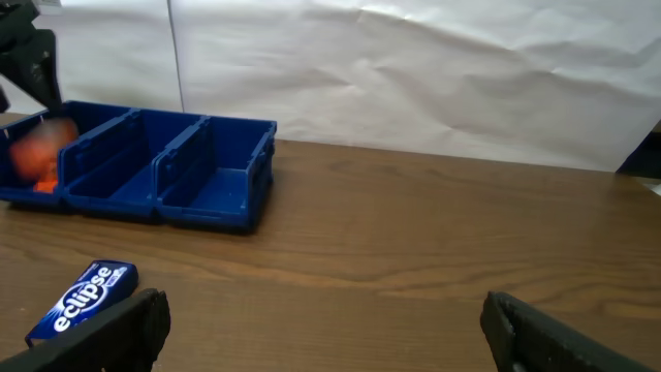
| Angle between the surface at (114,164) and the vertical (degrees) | 3° |
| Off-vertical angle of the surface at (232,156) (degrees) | 4° |
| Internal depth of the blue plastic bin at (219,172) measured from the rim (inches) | 3 in |
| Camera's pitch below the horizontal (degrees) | 30° |
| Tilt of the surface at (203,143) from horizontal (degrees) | 90° |
